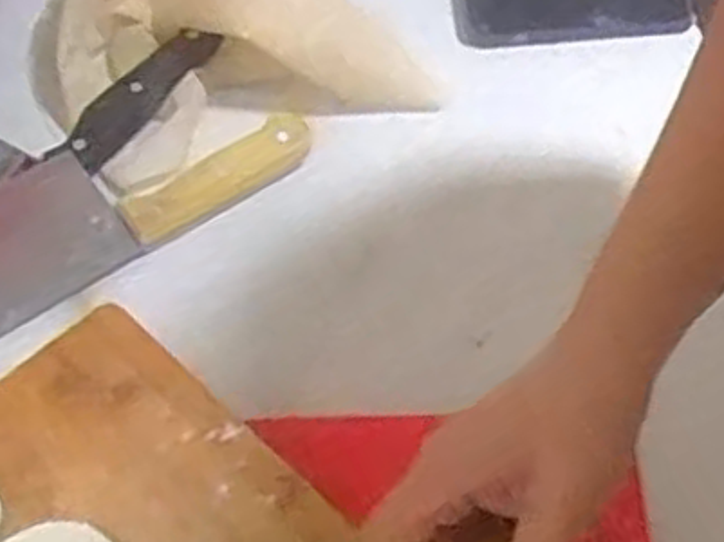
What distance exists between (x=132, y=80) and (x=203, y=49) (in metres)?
0.045

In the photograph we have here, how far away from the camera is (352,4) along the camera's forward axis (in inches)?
27.89

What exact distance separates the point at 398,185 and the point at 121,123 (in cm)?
16.6

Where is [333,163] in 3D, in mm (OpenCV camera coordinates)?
(-17, -63, 661)

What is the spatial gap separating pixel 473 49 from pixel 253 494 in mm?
331

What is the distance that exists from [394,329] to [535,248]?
0.297 feet

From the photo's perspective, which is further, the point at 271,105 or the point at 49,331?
the point at 271,105

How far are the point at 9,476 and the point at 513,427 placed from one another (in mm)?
242

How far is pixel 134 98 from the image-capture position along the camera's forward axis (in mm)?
679

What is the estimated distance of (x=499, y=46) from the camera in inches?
28.06

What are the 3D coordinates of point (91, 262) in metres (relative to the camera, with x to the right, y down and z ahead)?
(-0.144, -0.005, 0.627)

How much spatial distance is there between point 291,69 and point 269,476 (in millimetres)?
273

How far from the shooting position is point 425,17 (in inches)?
28.22

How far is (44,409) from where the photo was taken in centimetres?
54.8

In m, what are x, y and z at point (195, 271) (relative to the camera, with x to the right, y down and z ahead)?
(-0.089, 0.000, 0.626)

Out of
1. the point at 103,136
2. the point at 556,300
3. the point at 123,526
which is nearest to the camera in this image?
the point at 123,526

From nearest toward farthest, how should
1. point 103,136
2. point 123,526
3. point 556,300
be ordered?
point 123,526, point 556,300, point 103,136

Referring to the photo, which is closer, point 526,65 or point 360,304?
point 360,304

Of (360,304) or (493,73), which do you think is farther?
(493,73)

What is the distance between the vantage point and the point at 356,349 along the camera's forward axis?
59.6cm

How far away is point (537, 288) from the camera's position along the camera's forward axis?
0.601 m

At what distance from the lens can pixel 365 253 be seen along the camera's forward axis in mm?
630

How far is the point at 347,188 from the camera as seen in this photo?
654mm
